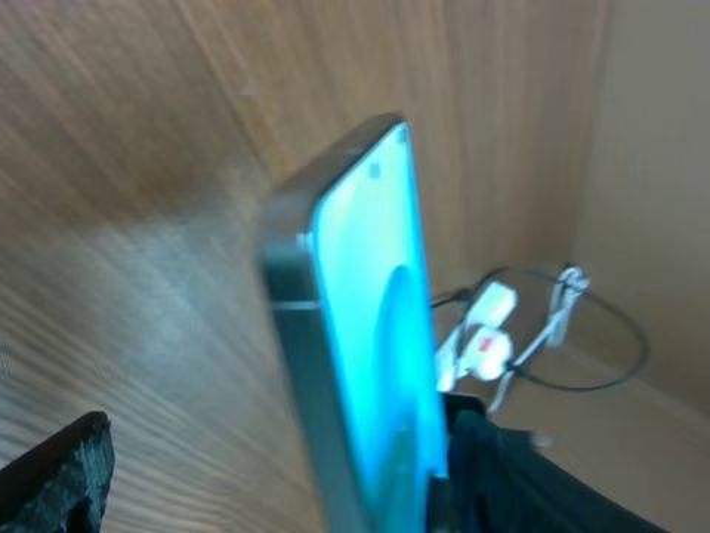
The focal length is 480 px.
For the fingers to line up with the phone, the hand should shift 0.9 centimeters to the right.
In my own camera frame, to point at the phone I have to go up.
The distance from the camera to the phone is 6.8 centimeters.
